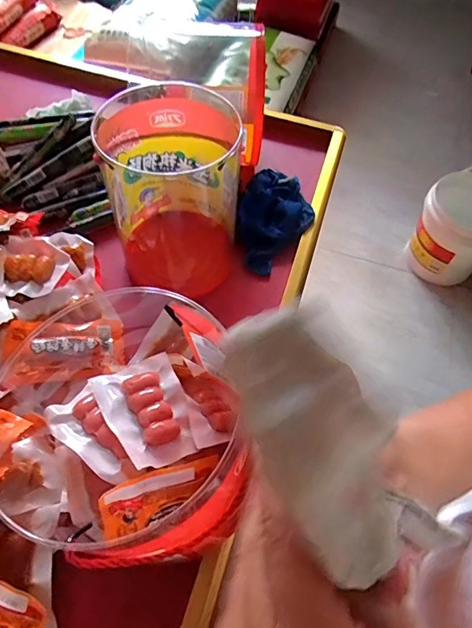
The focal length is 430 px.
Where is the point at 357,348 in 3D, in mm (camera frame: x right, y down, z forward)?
(362, 104, 1285)

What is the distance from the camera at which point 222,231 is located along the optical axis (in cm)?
53.3

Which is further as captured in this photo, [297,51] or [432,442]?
[297,51]

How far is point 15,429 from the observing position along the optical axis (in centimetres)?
35.3

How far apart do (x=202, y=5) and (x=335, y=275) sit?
1152 millimetres

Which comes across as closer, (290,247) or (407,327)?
(290,247)

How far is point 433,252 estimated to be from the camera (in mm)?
1361

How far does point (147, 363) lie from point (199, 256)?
186 millimetres

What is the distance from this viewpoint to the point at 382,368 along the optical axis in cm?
126.7

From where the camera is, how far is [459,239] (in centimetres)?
125.2

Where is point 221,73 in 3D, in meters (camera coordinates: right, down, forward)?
(-0.053, -0.876, 1.577)

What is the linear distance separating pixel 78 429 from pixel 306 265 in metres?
0.313

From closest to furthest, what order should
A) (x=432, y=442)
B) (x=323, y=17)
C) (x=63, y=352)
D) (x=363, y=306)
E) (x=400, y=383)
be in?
(x=432, y=442) → (x=63, y=352) → (x=400, y=383) → (x=363, y=306) → (x=323, y=17)

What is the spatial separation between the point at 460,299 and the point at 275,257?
116.6cm

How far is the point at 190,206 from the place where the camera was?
56.4cm

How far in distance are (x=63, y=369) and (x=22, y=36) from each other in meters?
2.073

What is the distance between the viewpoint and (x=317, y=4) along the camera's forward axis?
1.888 m

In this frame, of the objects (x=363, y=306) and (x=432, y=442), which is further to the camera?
(x=363, y=306)

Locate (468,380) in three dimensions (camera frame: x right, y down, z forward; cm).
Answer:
(69.6, 19.8, 129.6)

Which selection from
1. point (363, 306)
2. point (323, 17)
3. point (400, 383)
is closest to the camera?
point (400, 383)

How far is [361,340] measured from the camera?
51.23 inches

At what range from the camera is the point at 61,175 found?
58.8 cm

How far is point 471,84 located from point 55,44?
6.740ft
